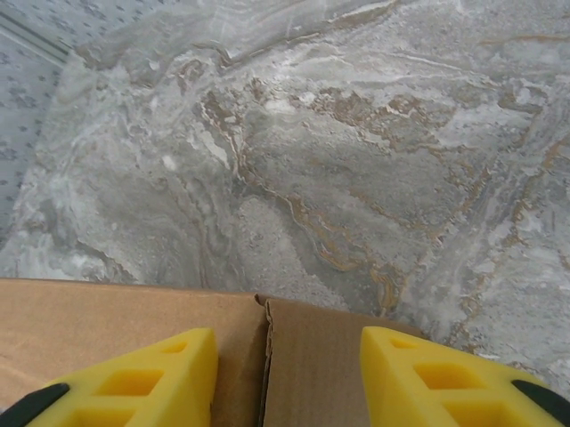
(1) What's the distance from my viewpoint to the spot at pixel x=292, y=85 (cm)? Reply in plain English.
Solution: Looking through the camera, the spot at pixel x=292, y=85 is about 33.2 cm away.
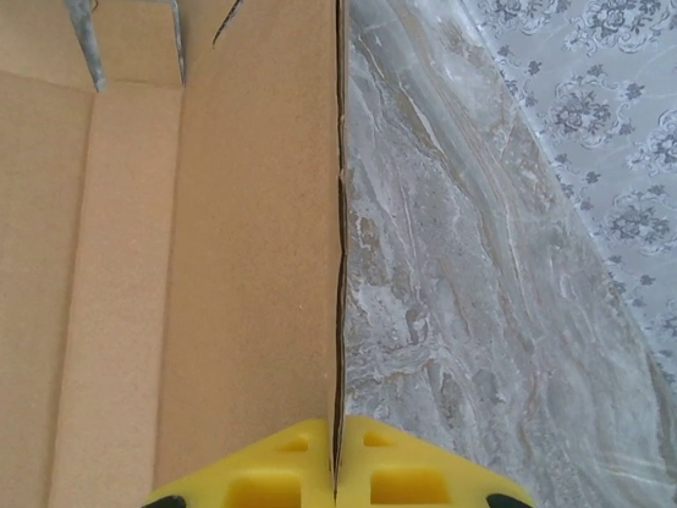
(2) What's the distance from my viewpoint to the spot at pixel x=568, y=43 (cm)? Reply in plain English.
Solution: Looking through the camera, the spot at pixel x=568, y=43 is about 40.6 cm away.
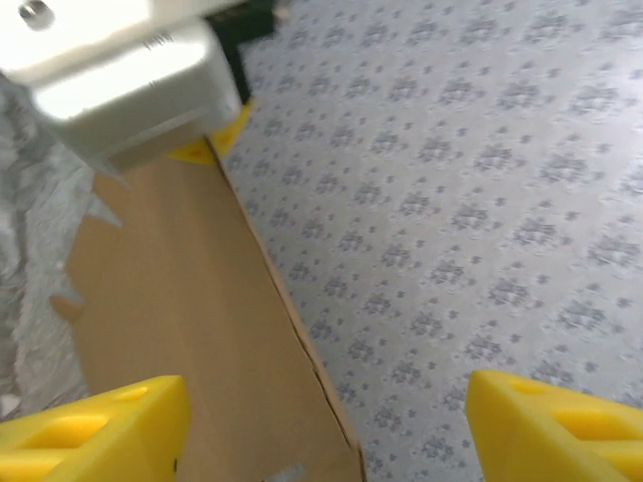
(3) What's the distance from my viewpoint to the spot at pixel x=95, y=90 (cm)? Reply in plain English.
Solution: Looking through the camera, the spot at pixel x=95, y=90 is about 7.9 cm away.
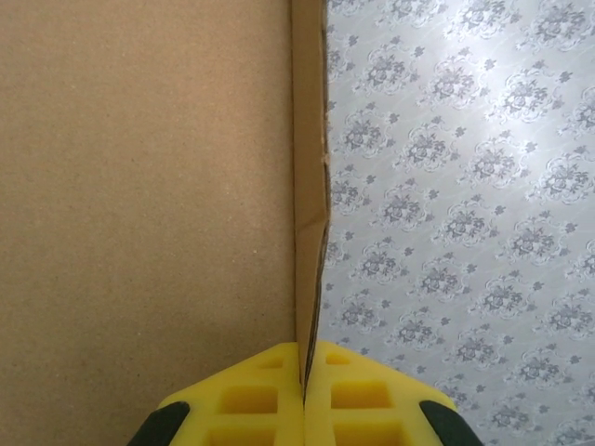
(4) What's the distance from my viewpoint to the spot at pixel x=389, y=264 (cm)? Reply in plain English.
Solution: Looking through the camera, the spot at pixel x=389, y=264 is about 52.8 cm away.
